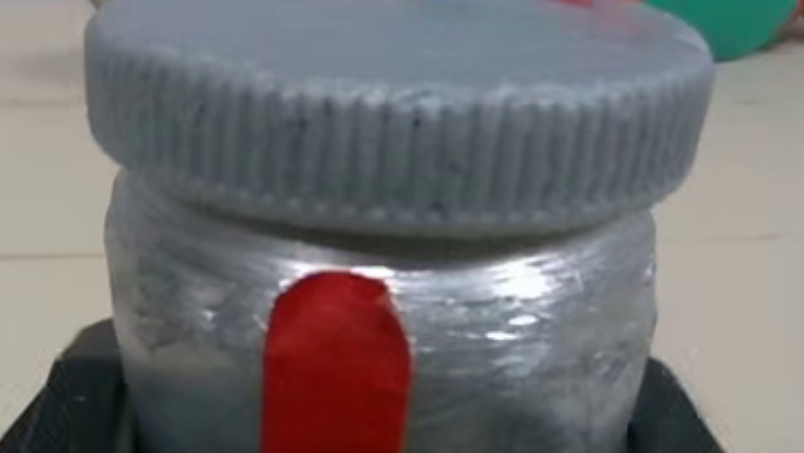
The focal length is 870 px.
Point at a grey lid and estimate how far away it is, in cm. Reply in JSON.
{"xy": [354, 99], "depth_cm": 5.3}
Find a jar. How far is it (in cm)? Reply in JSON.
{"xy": [460, 142], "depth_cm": 5.3}
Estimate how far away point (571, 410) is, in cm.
6.1
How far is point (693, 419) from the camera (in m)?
0.070
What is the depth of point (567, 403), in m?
0.060
